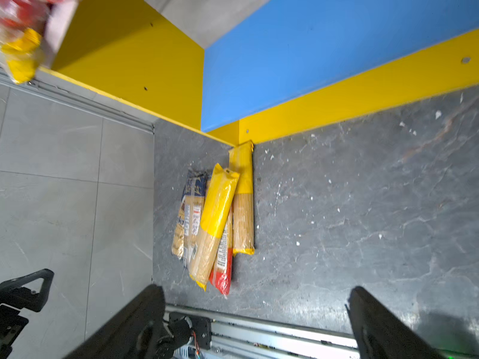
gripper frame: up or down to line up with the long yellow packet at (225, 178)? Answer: down
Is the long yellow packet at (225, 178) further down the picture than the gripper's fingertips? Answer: no
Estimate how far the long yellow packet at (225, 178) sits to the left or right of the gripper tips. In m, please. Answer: 0.072 m left
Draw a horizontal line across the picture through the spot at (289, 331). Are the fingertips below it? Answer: no
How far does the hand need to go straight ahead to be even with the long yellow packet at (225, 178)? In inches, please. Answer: 15.0 in
